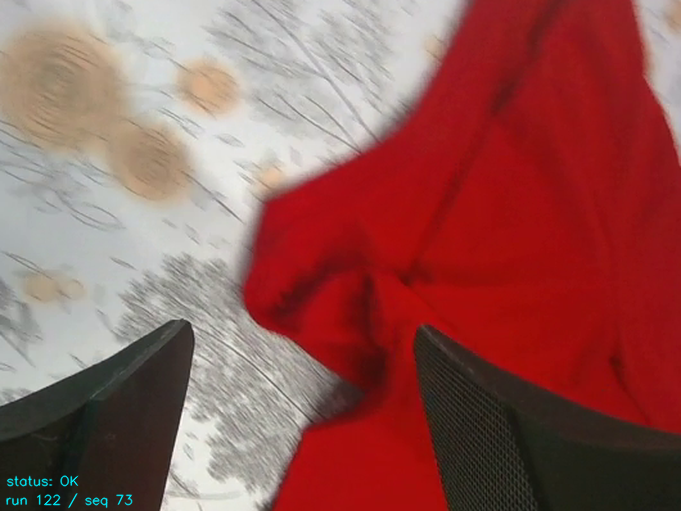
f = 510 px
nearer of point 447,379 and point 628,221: point 447,379
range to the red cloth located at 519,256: 287 mm
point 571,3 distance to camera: 254 mm
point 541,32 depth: 252 mm
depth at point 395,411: 278 mm
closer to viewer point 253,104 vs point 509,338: point 253,104
